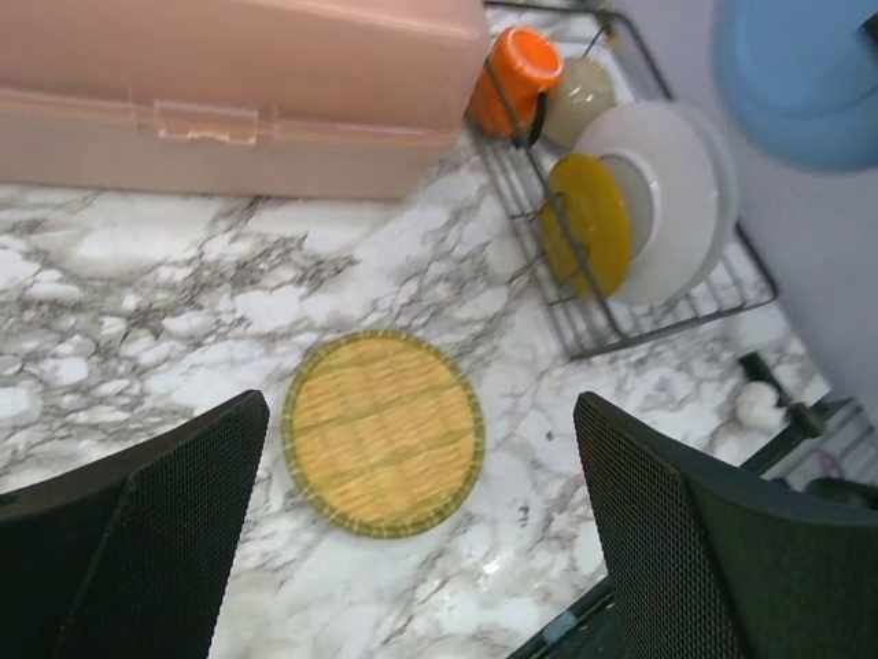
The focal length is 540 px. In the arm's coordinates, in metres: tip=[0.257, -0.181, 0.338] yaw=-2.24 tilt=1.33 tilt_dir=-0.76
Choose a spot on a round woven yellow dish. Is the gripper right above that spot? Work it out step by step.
Round woven yellow dish: pixel (382, 424)
Spot straight below the gripper: (290, 521)
Error right in the picture ≈ 0.068 m
Error up in the picture ≈ 0.082 m
Picture right, in the arm's axes = (cos(yaw), sin(yaw)) = (cos(-2.24), sin(-2.24)) = (-0.620, -0.784)
Picture up, in the arm's axes = (-sin(yaw), cos(yaw)) = (0.784, -0.620)
Move = error right × picture right + error up × picture up = 0.068 × (-0.620, -0.784) + 0.082 × (0.784, -0.620) = (0.022, -0.104) m
Target = tip + move = (0.257, -0.181) + (0.022, -0.104) = (0.279, -0.285) m
Distance to move = √(0.022² + (-0.104)²) = 0.106 m
Lined up (within 0.02 m)? 0.106 ≥ 0.02, so no
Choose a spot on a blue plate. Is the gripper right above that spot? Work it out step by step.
Blue plate: pixel (793, 61)
Spot straight below the gripper: (290, 521)
Error right in the picture ≈ 0.236 m
Error up in the picture ≈ 0.244 m
Picture right, in the arm's axes = (cos(yaw), sin(yaw)) = (cos(-2.24), sin(-2.24)) = (-0.620, -0.784)
Picture up, in the arm's axes = (-sin(yaw), cos(yaw)) = (0.784, -0.620)
Move = error right × picture right + error up × picture up = 0.236 × (-0.620, -0.784) + 0.244 × (0.784, -0.620) = (0.045, -0.336) m
Target = tip + move = (0.257, -0.181) + (0.045, -0.336) = (0.302, -0.517) m
Distance to move = √(0.045² + (-0.336)²) = 0.339 m
Lined up (within 0.02 m)? 0.339 ≥ 0.02, so no
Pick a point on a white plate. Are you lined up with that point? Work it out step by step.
White plate: pixel (668, 188)
Spot straight below the gripper: (290, 521)
Error right in the picture ≈ 0.270 m
Error up in the picture ≈ 0.267 m
Picture right, in the arm's axes = (cos(yaw), sin(yaw)) = (cos(-2.24), sin(-2.24)) = (-0.620, -0.784)
Picture up, in the arm's axes = (-sin(yaw), cos(yaw)) = (0.784, -0.620)
Move = error right × picture right + error up × picture up = 0.270 × (-0.620, -0.784) + 0.267 × (0.784, -0.620) = (0.042, -0.377) m
Target = tip + move = (0.257, -0.181) + (0.042, -0.377) = (0.299, -0.558) m
Distance to move = √(0.042² + (-0.377)²) = 0.379 m
Lined up (within 0.02 m)? 0.379 ≥ 0.02, so no
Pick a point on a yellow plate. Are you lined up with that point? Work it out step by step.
Yellow plate: pixel (590, 198)
Spot straight below the gripper: (290, 521)
Error right in the picture ≈ 0.230 m
Error up in the picture ≈ 0.288 m
Picture right, in the arm's axes = (cos(yaw), sin(yaw)) = (cos(-2.24), sin(-2.24)) = (-0.620, -0.784)
Picture up, in the arm's axes = (-sin(yaw), cos(yaw)) = (0.784, -0.620)
Move = error right × picture right + error up × picture up = 0.230 × (-0.620, -0.784) + 0.288 × (0.784, -0.620) = (0.083, -0.359) m
Target = tip + move = (0.257, -0.181) + (0.083, -0.359) = (0.340, -0.540) m
Distance to move = √(0.083² + (-0.359)²) = 0.368 m
Lined up (within 0.02 m)? 0.368 ≥ 0.02, so no
